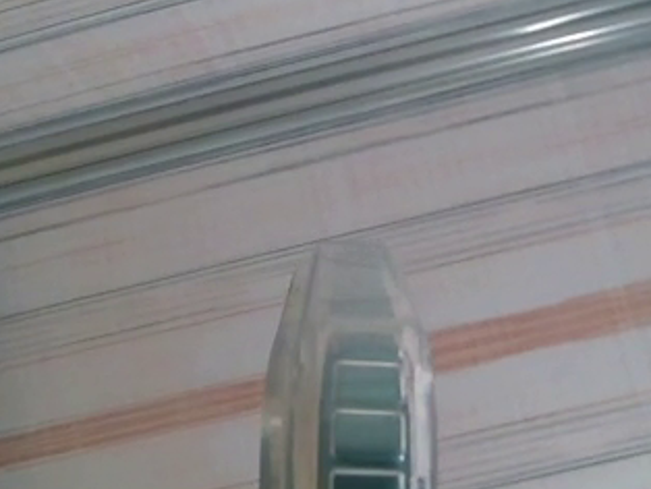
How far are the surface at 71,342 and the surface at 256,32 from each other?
32.0 centimetres.
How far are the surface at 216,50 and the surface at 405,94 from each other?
17.5 centimetres.
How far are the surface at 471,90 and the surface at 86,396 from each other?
44.2 centimetres.
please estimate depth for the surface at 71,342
72.7 centimetres.
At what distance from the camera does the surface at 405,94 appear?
73.6 centimetres.
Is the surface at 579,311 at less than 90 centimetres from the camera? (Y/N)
Y.
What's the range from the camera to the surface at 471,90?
73.7 centimetres.
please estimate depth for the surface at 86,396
71.5 centimetres.
